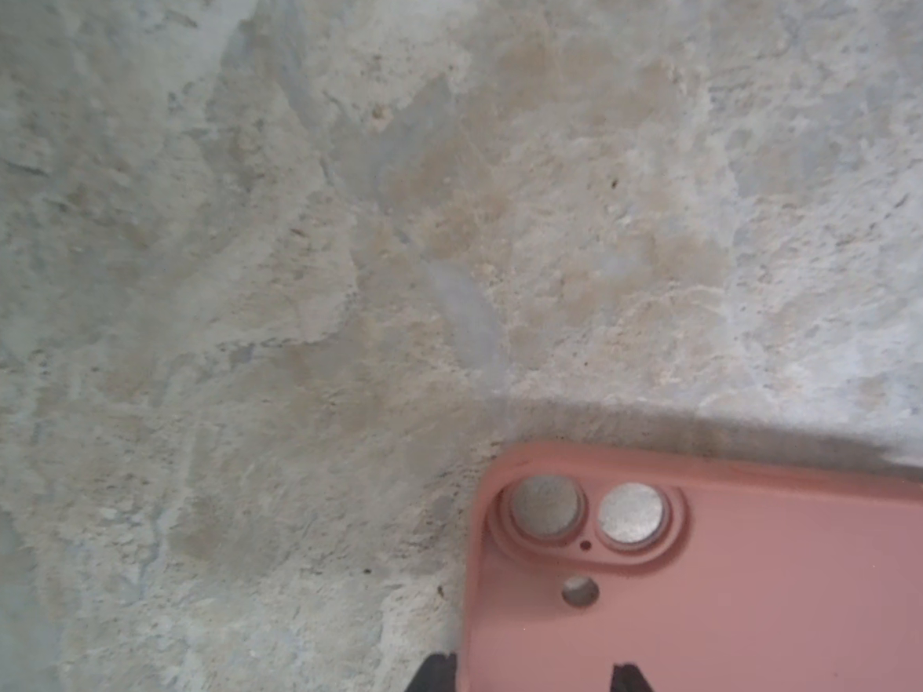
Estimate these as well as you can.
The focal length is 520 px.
gap fingertips the soft-looking pink case at [861, 613]:
0.08 m
